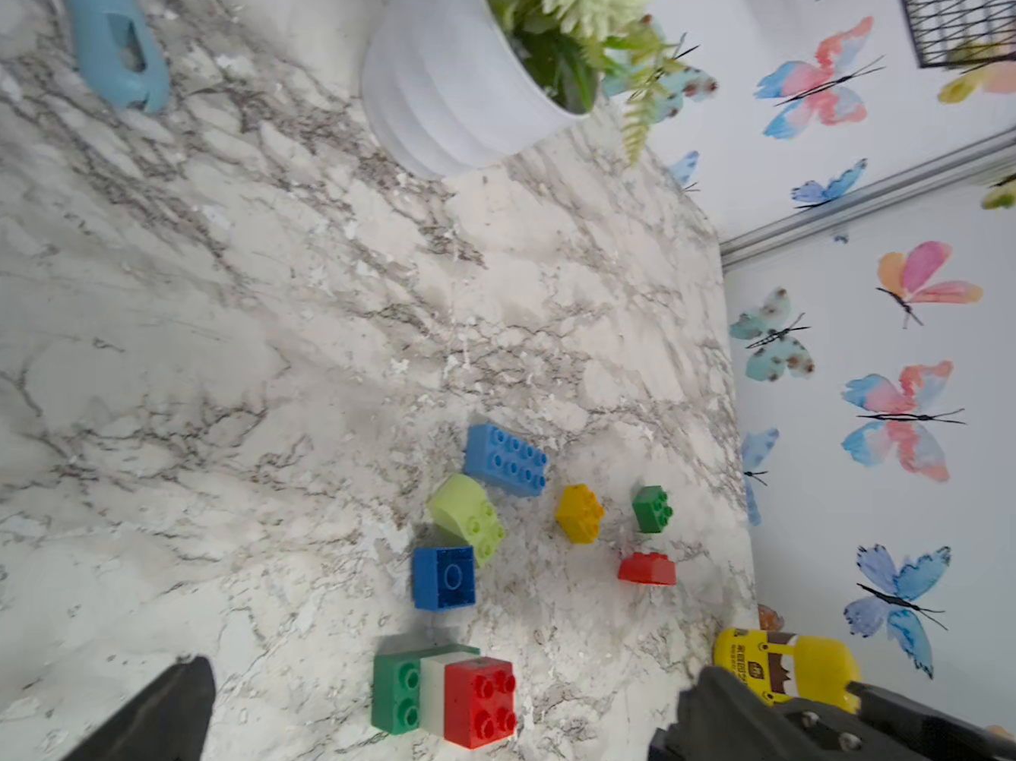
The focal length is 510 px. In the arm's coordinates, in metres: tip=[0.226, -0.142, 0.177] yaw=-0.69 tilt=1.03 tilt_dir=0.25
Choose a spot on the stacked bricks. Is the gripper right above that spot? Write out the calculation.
Stacked bricks: pixel (479, 699)
Spot straight below the gripper: (155, 619)
Gap right in the picture: about 0.132 m
Gap up in the picture: about -0.039 m
Picture right, in the arm's axes = (cos(yaw), sin(yaw)) = (cos(-0.69), sin(-0.69)) = (0.771, -0.637)
Picture up, in the arm's axes = (-sin(yaw), cos(yaw)) = (0.637, 0.771)
Move = gap right * picture right + gap up * picture up = 0.132 * (0.771, -0.637) + (-0.039) * (0.637, 0.771) = (0.077, -0.114) m
New position = tip + move = (0.226, -0.142) + (0.077, -0.114) = (0.303, -0.256) m
Length of the move = sqrt(0.077^2 + (-0.114)^2) = 0.138 m
Lined up (within 0.02 m)? 0.138 >= 0.02, so no
